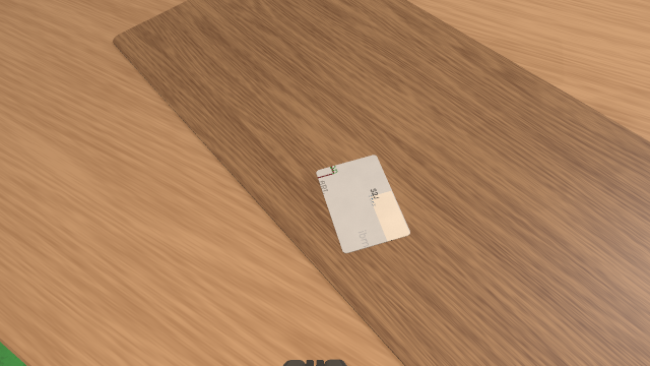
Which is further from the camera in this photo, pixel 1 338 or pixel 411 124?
pixel 411 124

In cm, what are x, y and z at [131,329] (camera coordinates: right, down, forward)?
(-14.0, 10.6, 39.8)

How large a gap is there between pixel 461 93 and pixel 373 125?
0.09 meters

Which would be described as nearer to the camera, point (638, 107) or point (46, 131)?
point (638, 107)

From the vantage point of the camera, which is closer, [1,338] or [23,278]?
[1,338]

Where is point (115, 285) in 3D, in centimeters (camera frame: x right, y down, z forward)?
(-16.1, 7.9, 42.3)

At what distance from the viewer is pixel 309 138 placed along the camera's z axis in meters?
0.49

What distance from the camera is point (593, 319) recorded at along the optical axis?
1.195ft

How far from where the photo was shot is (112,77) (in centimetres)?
58.0

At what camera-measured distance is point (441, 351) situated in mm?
362

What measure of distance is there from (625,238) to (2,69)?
635 mm

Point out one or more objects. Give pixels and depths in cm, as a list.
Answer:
- card [362,204]: 44.1 cm

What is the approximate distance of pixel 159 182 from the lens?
0.48 m

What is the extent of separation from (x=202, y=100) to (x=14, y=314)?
24.7 centimetres

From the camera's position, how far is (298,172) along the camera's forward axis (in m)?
0.47

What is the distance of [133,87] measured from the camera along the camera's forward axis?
1.858ft

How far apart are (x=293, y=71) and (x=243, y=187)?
0.483 feet

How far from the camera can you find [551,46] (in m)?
0.54
